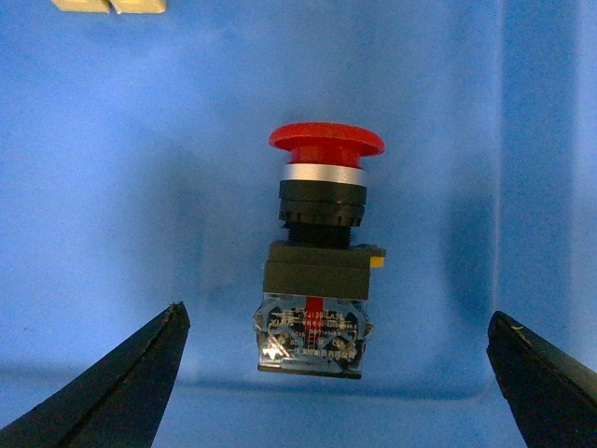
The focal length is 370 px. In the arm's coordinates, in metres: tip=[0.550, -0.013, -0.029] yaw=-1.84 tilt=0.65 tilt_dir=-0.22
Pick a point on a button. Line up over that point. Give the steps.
Button: at (320, 257)
Where the gripper would land: (327, 304)
Error right in the image ≈ -0.003 m
Error up in the image ≈ 0.014 m
Image right, in the arm's axes = (cos(yaw), sin(yaw)) = (cos(-1.84), sin(-1.84)) = (-0.266, -0.964)
Image up, in the arm's axes = (-sin(yaw), cos(yaw)) = (0.964, -0.266)
Move = error right × image right + error up × image up = -0.003 × (-0.266, -0.964) + 0.014 × (0.964, -0.266) = (0.014, -0.001) m
New position = tip + move = (0.550, -0.013) + (0.014, -0.001) = (0.564, -0.014) m
Distance to move = √(0.014² + (-0.001)²) = 0.014 m
Lined up before the move (within 0.02 m)? 0.014 < 0.02, so yes
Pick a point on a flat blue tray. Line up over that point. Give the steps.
Flat blue tray: at (111, 187)
Where the gripper would land: (327, 304)
Error right in the image ≈ -0.084 m
Error up in the image ≈ 0.041 m
Image right, in the arm's axes = (cos(yaw), sin(yaw)) = (cos(-1.84), sin(-1.84)) = (-0.266, -0.964)
Image up, in the arm's axes = (-sin(yaw), cos(yaw)) = (0.964, -0.266)
Move = error right × image right + error up × image up = -0.084 × (-0.266, -0.964) + 0.041 × (0.964, -0.266) = (0.062, 0.070) m
New position = tip + move = (0.550, -0.013) + (0.062, 0.070) = (0.612, 0.057) m
Distance to move = √(0.062² + 0.070²) = 0.094 m
Lined up before the move (within 0.02 m)? 0.094 ≥ 0.02, so no
